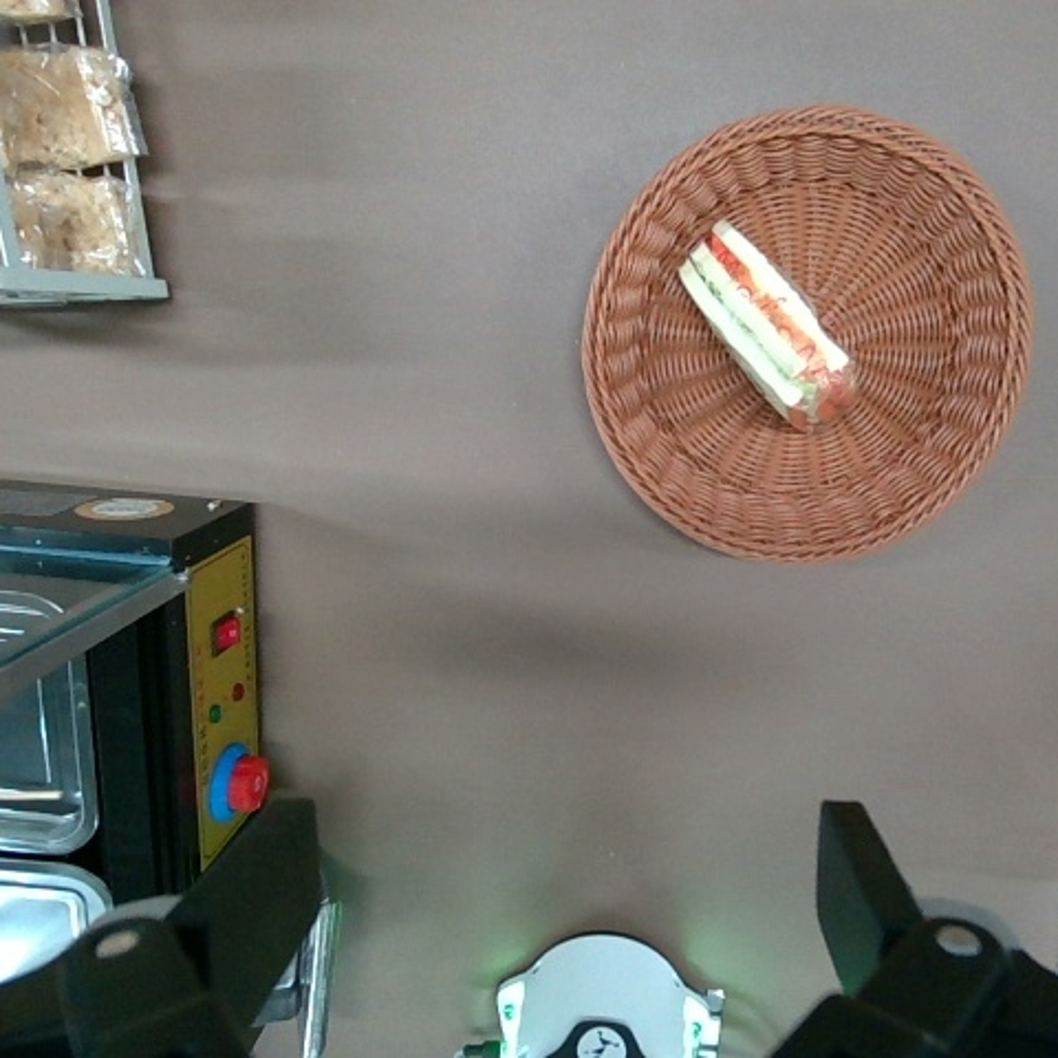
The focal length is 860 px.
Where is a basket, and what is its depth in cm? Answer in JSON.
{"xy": [893, 241], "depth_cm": 58.3}
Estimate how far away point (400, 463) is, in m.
0.648
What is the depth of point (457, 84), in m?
0.580
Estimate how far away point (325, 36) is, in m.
0.574
